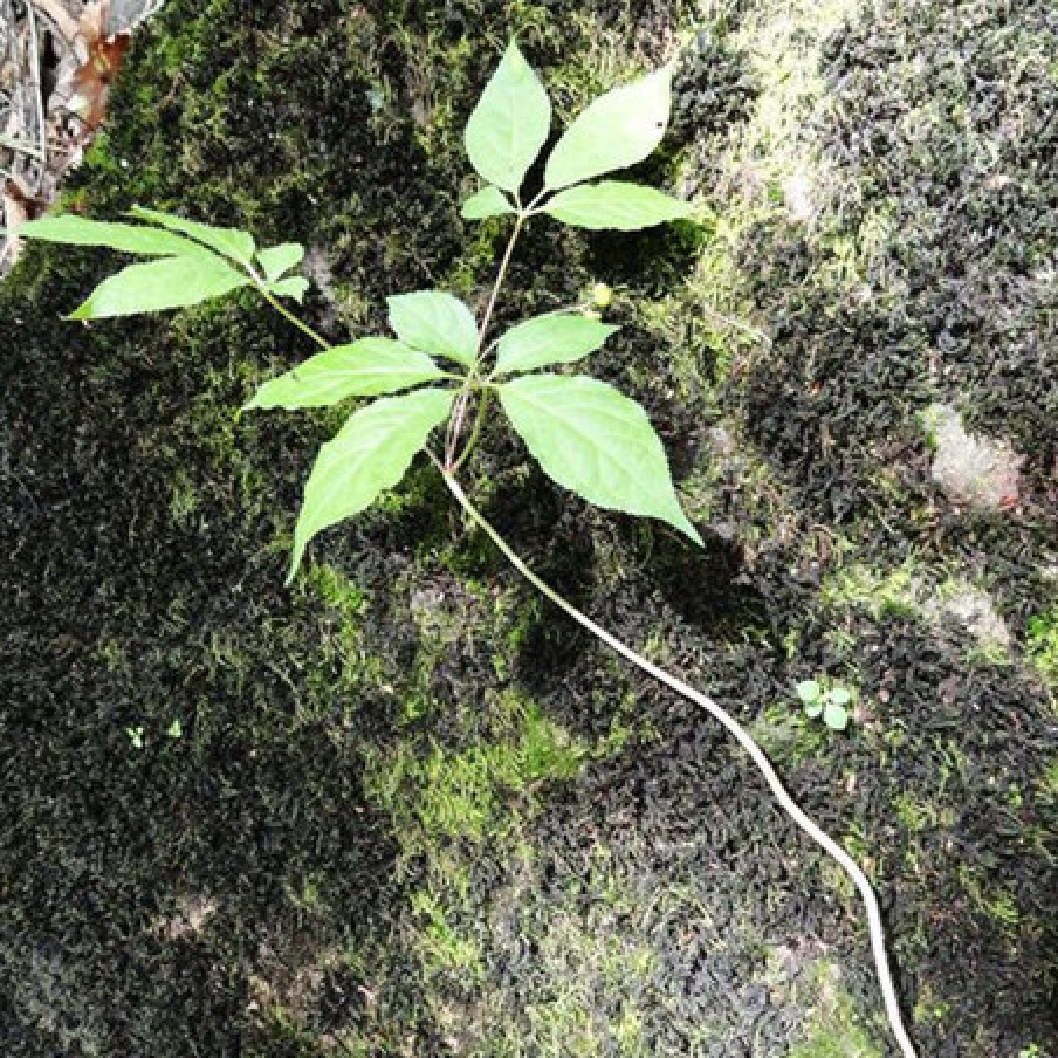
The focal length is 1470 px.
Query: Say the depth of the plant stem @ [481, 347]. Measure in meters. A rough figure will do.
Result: 0.55 meters.
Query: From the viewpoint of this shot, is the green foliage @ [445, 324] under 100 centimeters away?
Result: Yep.
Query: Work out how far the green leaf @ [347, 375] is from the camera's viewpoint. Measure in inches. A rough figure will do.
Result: That's 19 inches.
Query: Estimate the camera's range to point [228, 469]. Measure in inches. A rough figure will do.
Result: Estimated at 23 inches.
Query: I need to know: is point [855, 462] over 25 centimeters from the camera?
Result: Yep.
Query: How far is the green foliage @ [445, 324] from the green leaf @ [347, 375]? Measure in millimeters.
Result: 39 millimeters or so.
